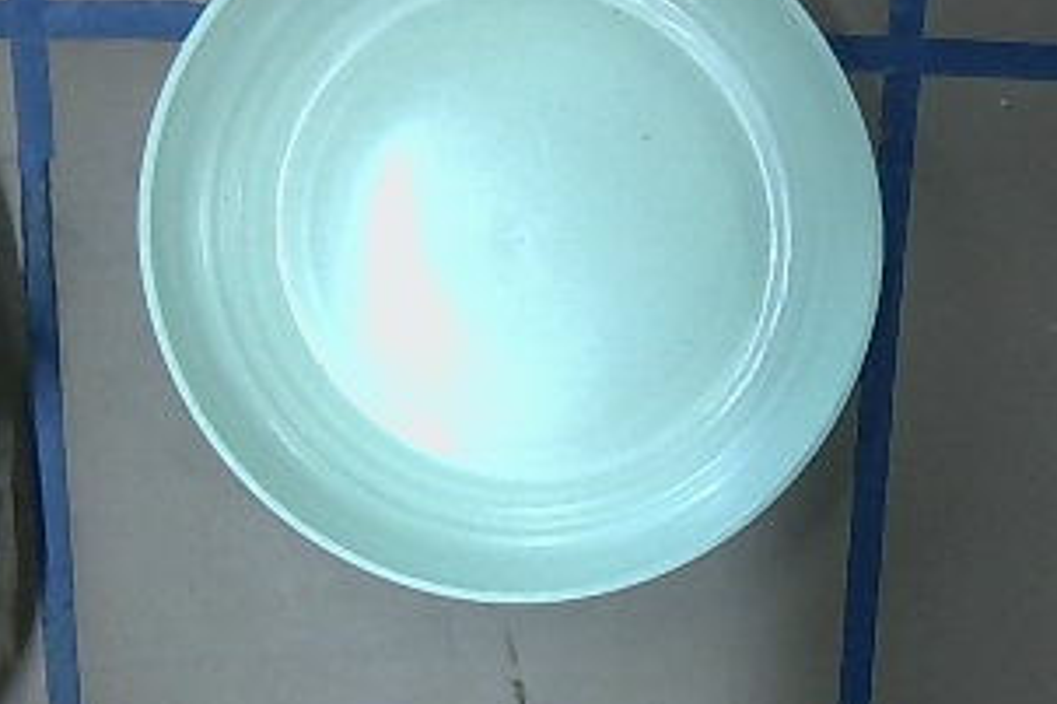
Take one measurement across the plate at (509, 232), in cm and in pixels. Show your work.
Physical size ≈ 19.6 cm
Opposite edges: (138, 232), (880, 232)
Apparent size = 880 − 138 = 742 px
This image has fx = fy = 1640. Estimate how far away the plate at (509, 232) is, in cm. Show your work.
Distance = focal length × physical size ÷ apparent size = 1640 × 19.6 ÷ 742 = 43.3 cm
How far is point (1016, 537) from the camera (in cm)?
48.5
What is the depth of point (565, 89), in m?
0.443
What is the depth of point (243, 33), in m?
0.425
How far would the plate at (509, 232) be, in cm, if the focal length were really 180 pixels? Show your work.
Distance = focal length × physical size ÷ apparent size = 180 × 19.6 ÷ 742 = 4.8 cm
